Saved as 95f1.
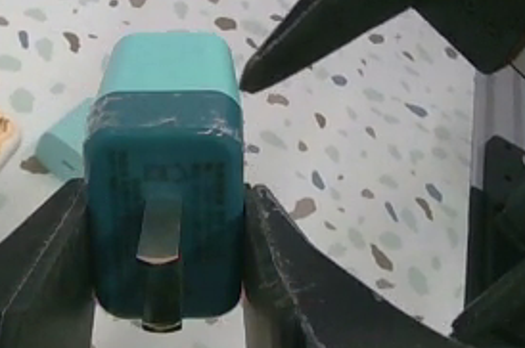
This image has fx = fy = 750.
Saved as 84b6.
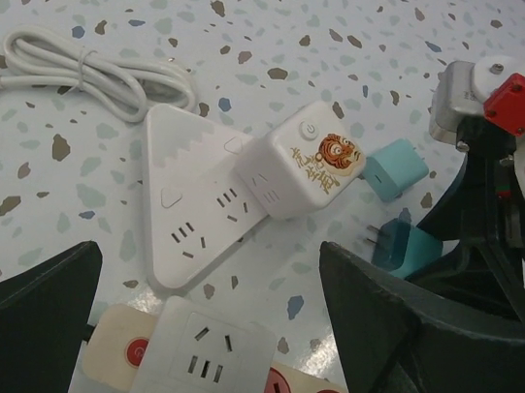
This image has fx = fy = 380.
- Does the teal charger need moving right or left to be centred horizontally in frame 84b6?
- Left
